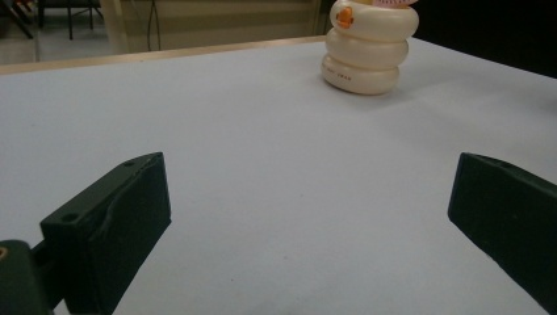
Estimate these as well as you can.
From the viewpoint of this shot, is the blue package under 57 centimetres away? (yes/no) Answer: Not in this picture
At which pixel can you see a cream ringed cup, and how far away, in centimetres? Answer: [368, 50], 32.4 centimetres
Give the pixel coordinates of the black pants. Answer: Not visible
